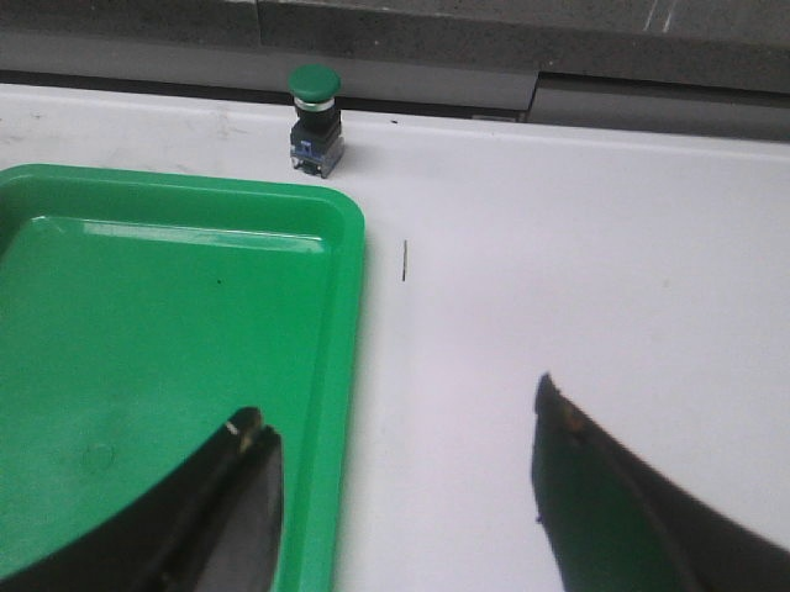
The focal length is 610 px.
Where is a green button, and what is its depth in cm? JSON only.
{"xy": [314, 83], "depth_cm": 42.5}
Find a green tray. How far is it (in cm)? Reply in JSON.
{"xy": [170, 301], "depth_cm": 39.2}
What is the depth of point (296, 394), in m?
0.36
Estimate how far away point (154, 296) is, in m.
0.39
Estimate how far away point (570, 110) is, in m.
0.53
